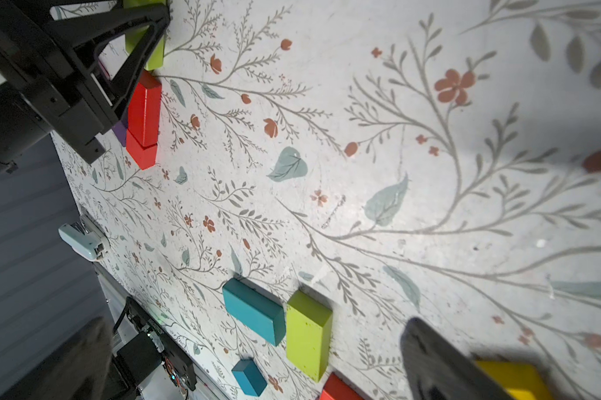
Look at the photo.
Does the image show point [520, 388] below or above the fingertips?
below
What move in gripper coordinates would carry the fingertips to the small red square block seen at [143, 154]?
left 11.3 cm, down 2.8 cm and forward 19.3 cm
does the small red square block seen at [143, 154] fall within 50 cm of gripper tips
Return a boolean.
true
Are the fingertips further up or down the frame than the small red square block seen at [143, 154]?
down
